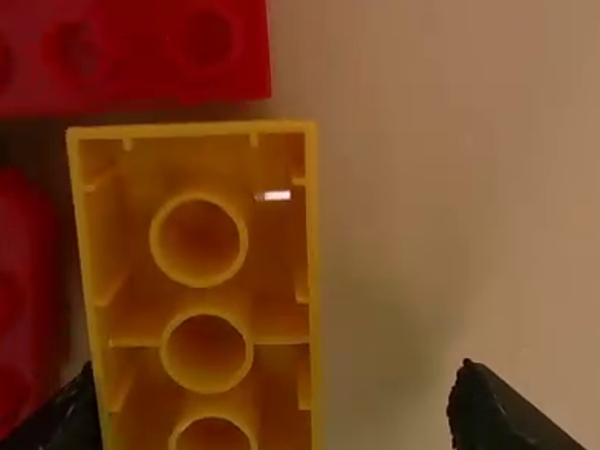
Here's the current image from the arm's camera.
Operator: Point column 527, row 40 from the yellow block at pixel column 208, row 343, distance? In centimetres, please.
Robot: Roughly 6.7 centimetres in a straight line.
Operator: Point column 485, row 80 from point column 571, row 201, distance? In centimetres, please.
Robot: Roughly 2.5 centimetres in a straight line.
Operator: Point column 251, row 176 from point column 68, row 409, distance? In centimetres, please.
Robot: Roughly 3.9 centimetres in a straight line.
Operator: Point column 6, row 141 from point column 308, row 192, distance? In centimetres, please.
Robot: Roughly 5.3 centimetres in a straight line.
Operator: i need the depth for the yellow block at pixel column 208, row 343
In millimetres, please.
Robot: Close to 88 millimetres.
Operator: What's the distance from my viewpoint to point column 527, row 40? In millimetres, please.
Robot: The camera is 93 millimetres from point column 527, row 40.
